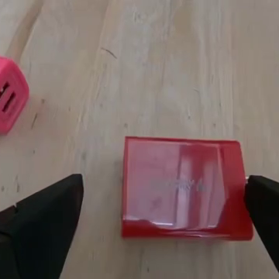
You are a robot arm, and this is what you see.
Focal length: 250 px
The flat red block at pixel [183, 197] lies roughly 1.1 cm from the fingertips.
